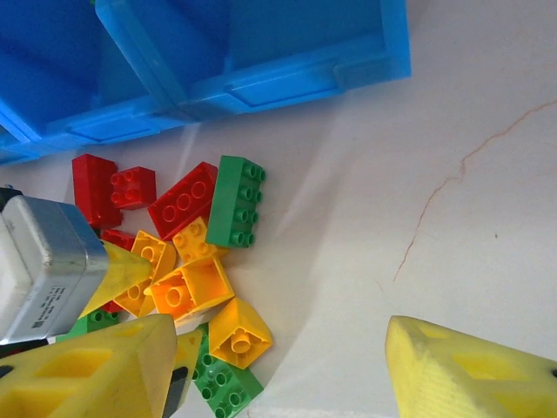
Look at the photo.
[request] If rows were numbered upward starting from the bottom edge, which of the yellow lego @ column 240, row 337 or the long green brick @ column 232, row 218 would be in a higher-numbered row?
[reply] The long green brick
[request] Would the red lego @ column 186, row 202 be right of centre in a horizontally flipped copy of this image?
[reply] Yes
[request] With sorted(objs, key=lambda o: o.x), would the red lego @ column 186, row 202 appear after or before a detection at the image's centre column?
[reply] Before
